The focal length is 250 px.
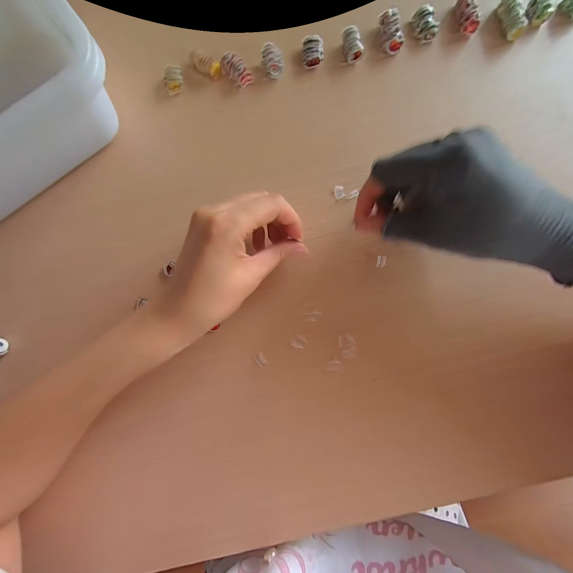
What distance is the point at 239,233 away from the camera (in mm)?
161

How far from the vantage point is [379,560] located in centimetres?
22.1

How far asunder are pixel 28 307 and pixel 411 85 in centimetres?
46.3

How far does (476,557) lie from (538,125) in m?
0.392

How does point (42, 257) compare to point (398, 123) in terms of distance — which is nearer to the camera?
point (398, 123)

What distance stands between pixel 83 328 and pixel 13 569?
19.7cm

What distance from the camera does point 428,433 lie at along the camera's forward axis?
23.5cm

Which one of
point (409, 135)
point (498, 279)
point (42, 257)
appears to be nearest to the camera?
point (498, 279)

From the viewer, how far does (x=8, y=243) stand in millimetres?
257

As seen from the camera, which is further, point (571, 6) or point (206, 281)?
point (571, 6)

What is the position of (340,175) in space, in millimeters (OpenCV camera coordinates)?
(51, -106, 241)

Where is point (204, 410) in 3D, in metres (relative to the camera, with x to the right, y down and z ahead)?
(-0.071, 0.107, 0.219)

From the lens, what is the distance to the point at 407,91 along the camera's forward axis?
0.808 ft

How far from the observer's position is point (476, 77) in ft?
0.803

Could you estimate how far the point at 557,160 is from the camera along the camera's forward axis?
229 millimetres

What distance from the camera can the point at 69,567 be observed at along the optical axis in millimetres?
203

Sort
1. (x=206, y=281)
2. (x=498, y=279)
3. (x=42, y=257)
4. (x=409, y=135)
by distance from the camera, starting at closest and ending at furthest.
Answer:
(x=206, y=281) < (x=498, y=279) < (x=409, y=135) < (x=42, y=257)

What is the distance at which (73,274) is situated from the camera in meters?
0.286

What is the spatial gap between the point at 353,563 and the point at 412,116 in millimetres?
406

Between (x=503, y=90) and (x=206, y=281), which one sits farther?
(x=503, y=90)

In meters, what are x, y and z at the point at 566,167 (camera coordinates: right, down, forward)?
(0.253, -0.108, 0.228)

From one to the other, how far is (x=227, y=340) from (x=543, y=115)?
0.362 metres

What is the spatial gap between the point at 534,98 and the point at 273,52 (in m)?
0.253
